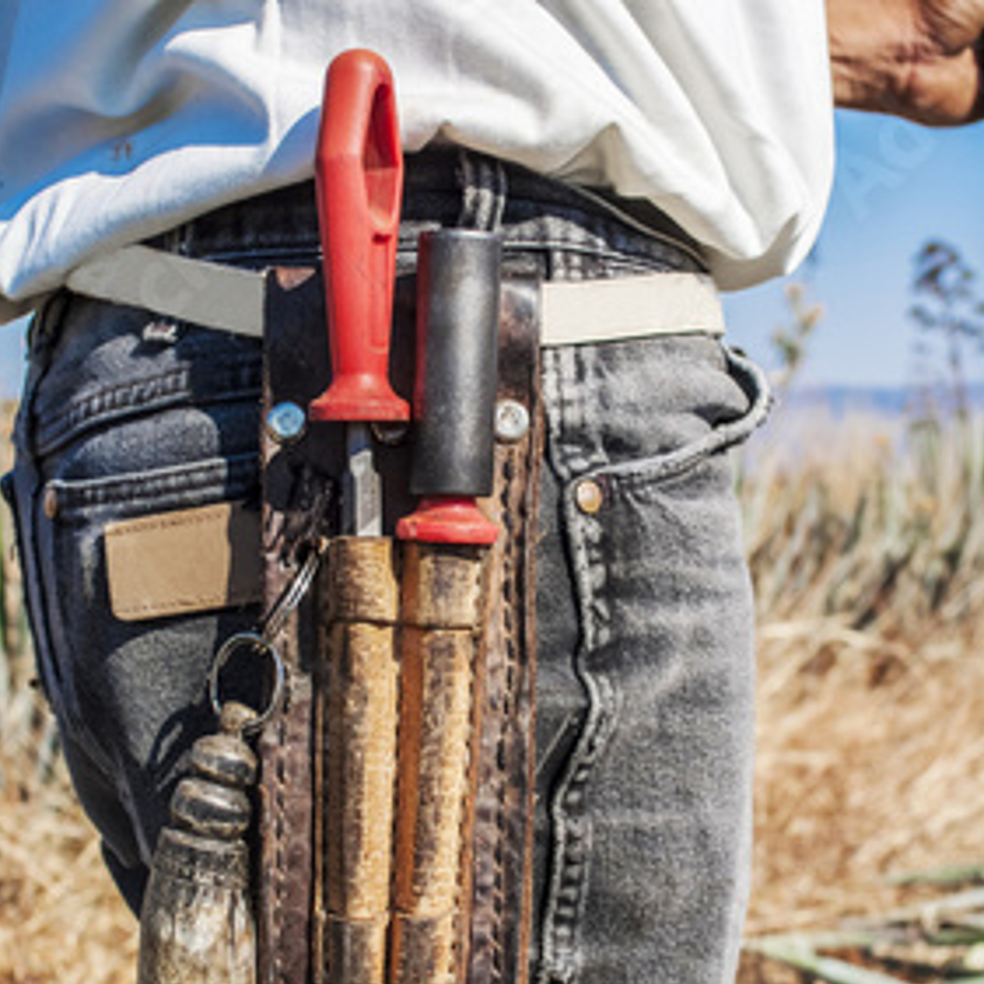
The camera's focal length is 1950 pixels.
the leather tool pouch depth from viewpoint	77 cm
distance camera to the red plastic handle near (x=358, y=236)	73 cm
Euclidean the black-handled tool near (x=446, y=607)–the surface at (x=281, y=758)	9 cm
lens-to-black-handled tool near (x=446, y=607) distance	75 cm
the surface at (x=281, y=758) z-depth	76 cm
